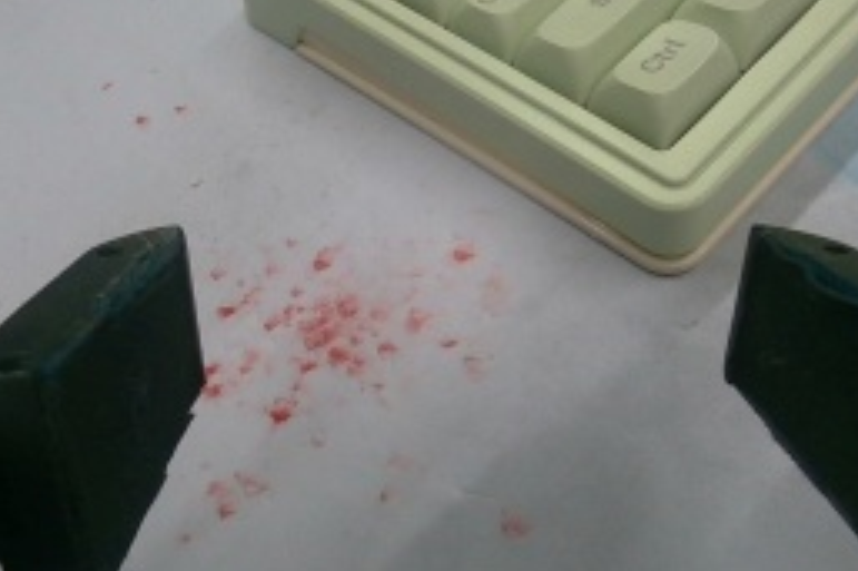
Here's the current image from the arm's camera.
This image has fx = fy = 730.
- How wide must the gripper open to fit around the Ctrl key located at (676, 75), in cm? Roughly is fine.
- It measures about 2 cm.
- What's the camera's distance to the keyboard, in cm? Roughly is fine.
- Maybe 13 cm.
